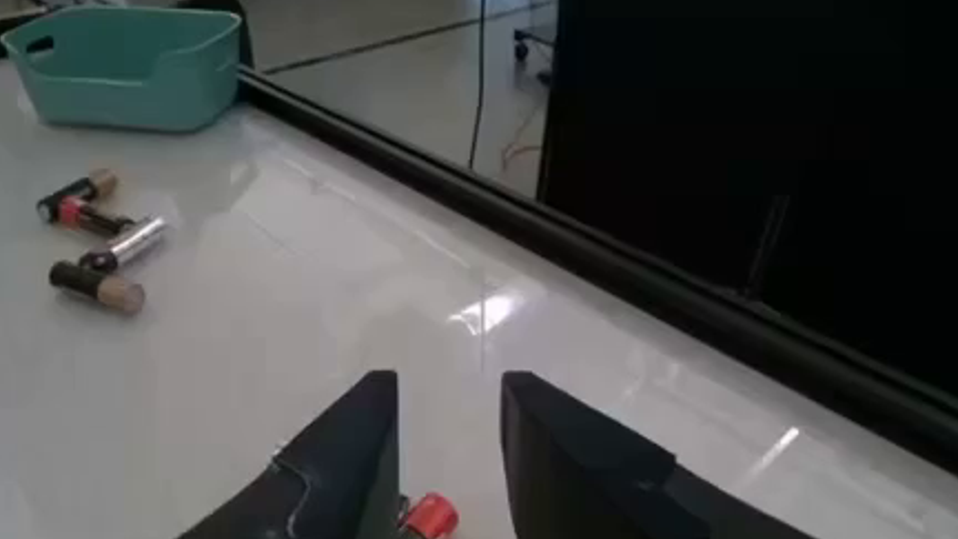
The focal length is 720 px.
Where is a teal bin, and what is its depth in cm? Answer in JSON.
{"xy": [98, 43], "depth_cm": 56.7}
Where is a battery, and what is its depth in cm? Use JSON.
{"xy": [109, 256], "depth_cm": 35.4}
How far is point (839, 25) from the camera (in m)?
1.236
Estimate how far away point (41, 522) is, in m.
0.235
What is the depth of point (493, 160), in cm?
241.0
